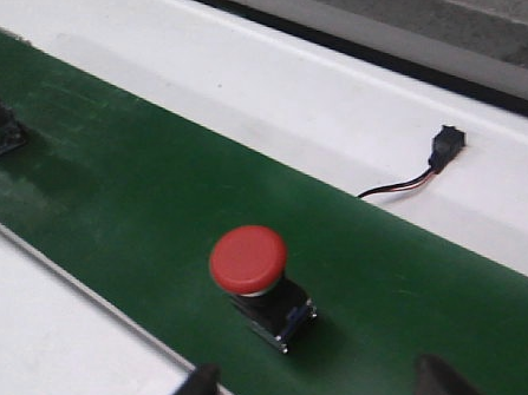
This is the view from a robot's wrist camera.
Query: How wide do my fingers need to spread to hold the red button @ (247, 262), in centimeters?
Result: ~4 centimeters
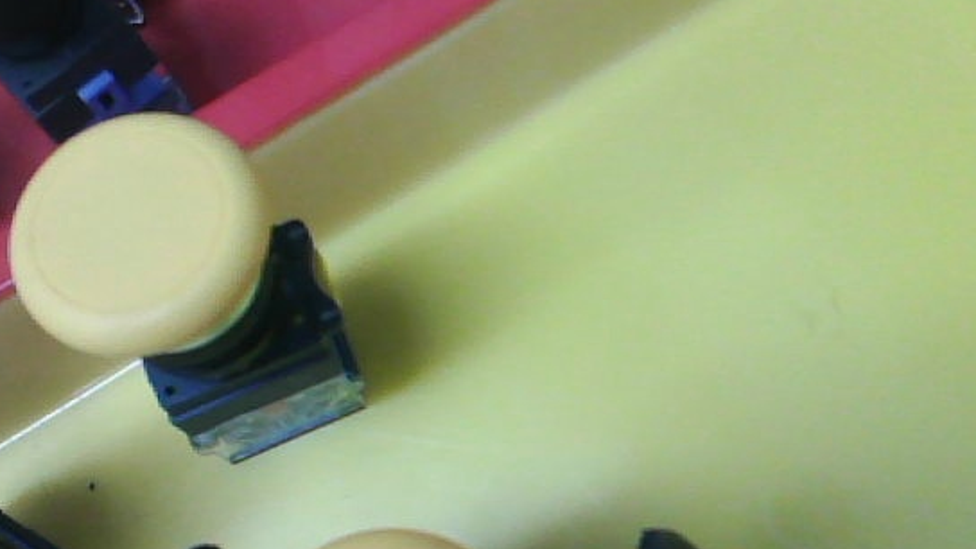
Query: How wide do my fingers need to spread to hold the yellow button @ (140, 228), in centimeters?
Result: ~4 centimeters
